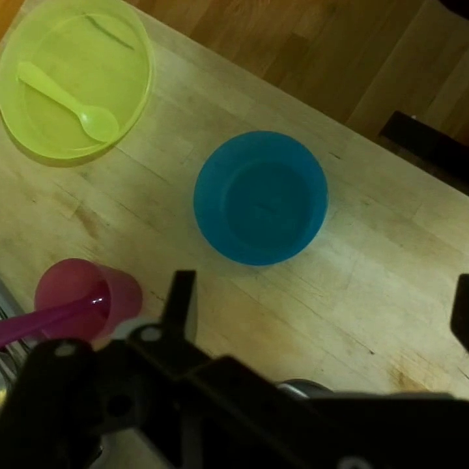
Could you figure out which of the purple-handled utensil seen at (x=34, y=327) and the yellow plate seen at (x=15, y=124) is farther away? yellow plate
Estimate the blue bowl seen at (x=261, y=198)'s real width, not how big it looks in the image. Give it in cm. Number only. 12.0
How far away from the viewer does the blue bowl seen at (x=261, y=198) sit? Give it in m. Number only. 0.463
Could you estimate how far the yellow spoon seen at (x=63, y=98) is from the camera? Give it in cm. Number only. 52.2
